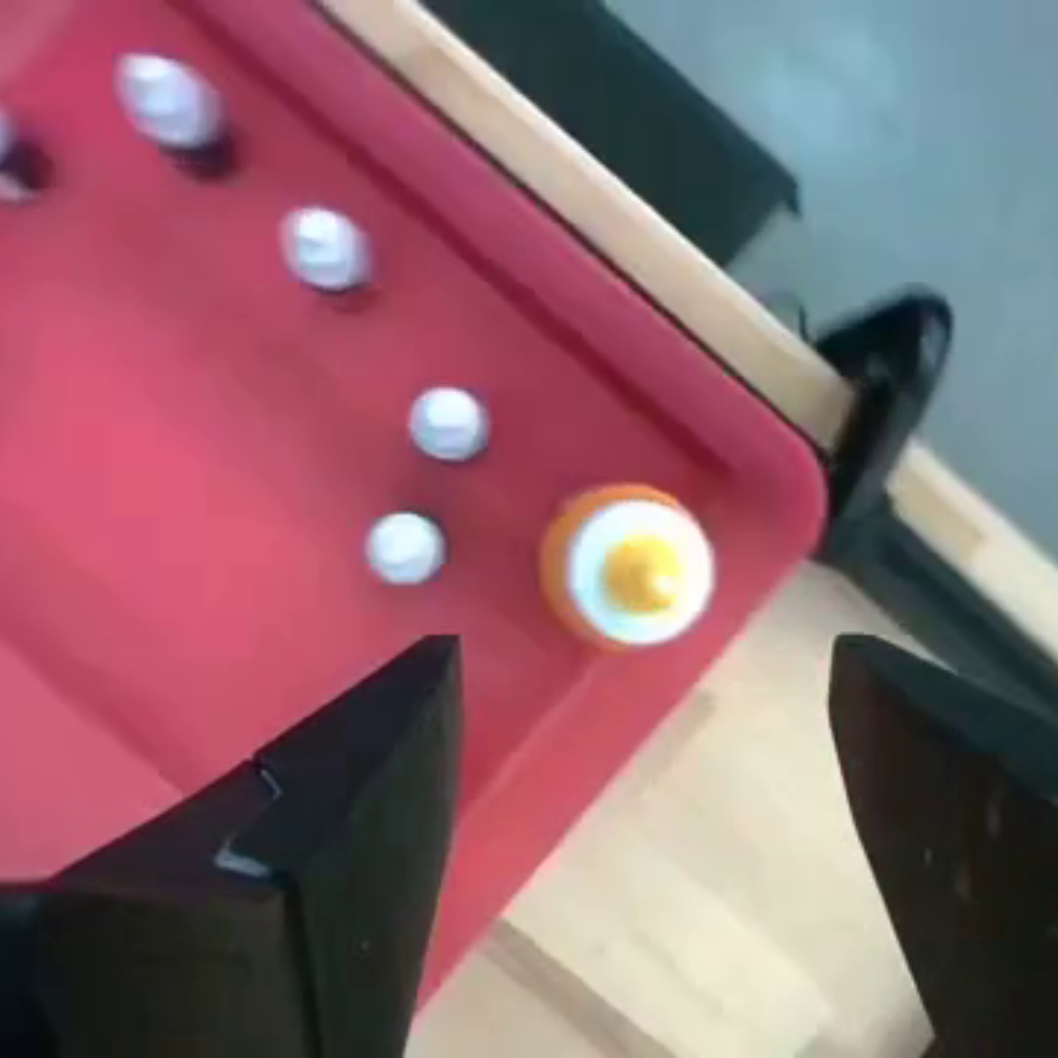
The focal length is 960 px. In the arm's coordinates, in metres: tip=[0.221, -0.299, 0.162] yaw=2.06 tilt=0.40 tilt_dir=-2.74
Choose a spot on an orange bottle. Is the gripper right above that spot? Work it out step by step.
Orange bottle: at (627, 568)
Spot straight below the gripper: (617, 638)
Offset right in the picture ~ 0.002 m
Offset up in the picture ~ 0.014 m
Picture right, in the arm's axes = (cos(yaw), sin(yaw)) = (cos(2.06), sin(2.06)) = (-0.470, 0.883)
Picture up, in the arm's axes = (-sin(yaw), cos(yaw)) = (-0.883, -0.470)
Move = offset right * picture right + offset up * picture up = 0.002 * (-0.470, 0.883) + 0.014 * (-0.883, -0.470) = (-0.013, -0.005) m
Target = tip + move = (0.221, -0.299) + (-0.013, -0.005) = (0.208, -0.304) m
Length of the move = sqrt((-0.013)**2 + (-0.005)**2) = 0.014 m
Lined up (within 0.02 m)? 0.014 < 0.02, so yes
